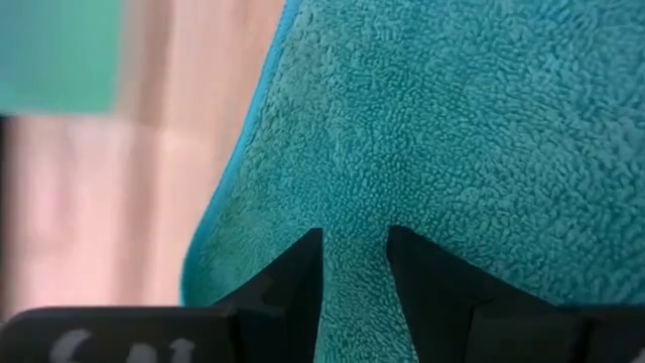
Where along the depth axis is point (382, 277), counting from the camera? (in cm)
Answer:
11
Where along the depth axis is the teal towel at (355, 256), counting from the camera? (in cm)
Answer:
11
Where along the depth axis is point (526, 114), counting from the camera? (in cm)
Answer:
8
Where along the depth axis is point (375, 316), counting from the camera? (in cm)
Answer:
11
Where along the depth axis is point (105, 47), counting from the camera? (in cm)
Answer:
18
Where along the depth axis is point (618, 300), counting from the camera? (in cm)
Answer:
7
